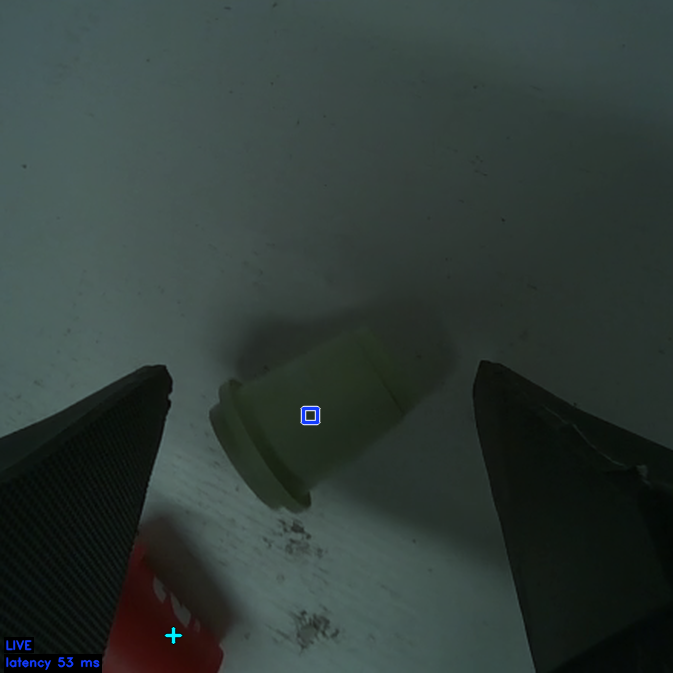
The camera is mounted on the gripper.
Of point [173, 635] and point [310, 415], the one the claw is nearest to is point [310, 415].
